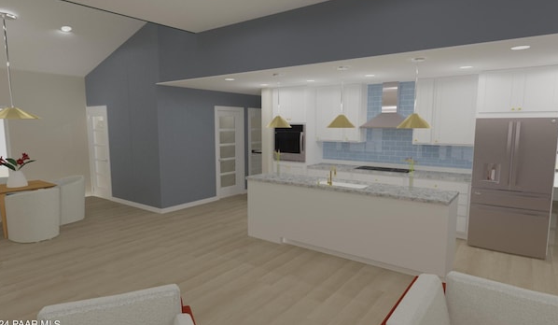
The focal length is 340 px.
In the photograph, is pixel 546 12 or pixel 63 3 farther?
pixel 63 3

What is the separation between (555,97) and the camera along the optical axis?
4.23 meters

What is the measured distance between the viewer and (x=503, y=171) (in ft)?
14.8

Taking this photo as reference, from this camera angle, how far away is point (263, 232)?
507 cm

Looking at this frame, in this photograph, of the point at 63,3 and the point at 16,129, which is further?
the point at 16,129

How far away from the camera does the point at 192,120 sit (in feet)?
23.1

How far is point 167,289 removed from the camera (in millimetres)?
1999

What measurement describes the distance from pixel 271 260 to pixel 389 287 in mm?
1476

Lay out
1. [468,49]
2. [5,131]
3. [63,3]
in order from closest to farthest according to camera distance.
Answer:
[468,49] < [63,3] < [5,131]

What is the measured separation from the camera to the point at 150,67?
6.36 metres

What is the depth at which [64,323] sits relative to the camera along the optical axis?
5.79 ft

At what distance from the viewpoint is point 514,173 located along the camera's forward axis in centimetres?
442

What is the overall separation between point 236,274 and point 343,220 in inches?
58.3

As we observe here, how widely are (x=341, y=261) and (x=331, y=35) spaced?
2785mm

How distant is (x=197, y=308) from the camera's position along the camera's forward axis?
318 centimetres

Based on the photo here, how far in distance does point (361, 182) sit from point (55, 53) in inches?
245

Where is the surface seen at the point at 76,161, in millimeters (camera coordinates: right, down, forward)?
(-4711, -31, 7772)

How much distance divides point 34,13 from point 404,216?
599 centimetres

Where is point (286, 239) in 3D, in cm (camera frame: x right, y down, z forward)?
(12, 112, 489)

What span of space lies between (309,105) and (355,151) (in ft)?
4.26

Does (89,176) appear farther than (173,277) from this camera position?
Yes

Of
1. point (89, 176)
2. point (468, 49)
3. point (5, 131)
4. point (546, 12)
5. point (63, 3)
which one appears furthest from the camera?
point (89, 176)

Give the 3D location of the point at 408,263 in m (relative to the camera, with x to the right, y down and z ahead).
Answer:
(1.48, 1.16, 3.85)
